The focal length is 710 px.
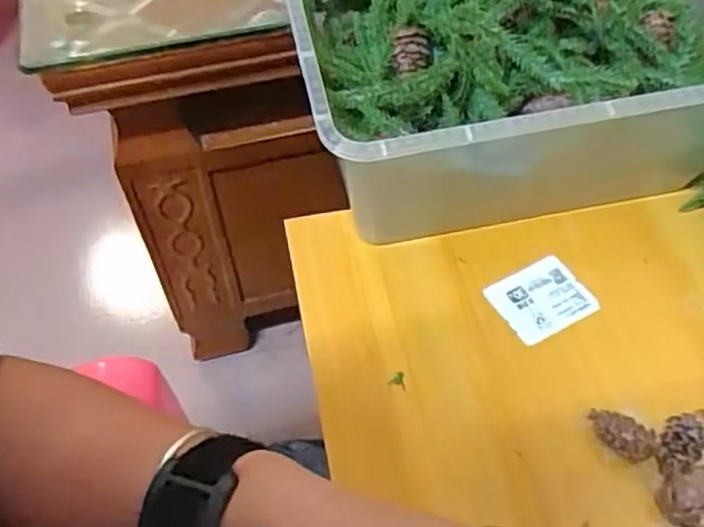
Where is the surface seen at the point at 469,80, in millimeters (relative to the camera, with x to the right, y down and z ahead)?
(70, -108, 418)

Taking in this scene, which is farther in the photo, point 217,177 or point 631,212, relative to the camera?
point 217,177

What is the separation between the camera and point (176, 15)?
624mm

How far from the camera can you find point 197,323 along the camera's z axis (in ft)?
3.017

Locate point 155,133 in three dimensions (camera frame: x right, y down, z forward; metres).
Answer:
(-0.192, -0.128, 0.691)

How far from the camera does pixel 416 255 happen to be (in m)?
0.483

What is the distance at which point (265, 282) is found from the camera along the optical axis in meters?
0.907

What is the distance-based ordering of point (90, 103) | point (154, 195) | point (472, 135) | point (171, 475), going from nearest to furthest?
point (171, 475)
point (472, 135)
point (90, 103)
point (154, 195)

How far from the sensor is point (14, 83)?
1.505 m

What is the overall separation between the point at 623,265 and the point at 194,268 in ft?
1.740

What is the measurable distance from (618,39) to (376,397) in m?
0.292

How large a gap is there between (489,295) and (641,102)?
0.151 m

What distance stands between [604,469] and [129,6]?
53.1 centimetres

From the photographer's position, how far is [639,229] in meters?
0.496

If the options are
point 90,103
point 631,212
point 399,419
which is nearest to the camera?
point 399,419

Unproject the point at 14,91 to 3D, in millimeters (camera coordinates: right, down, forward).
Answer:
(-714, -366, 1495)

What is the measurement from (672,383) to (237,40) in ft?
1.412

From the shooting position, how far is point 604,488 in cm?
38.0

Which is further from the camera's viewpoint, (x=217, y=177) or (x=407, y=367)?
(x=217, y=177)

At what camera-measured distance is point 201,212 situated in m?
0.787

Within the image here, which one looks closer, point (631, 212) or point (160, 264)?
point (631, 212)

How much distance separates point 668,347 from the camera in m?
0.433

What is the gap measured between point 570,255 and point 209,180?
418 millimetres
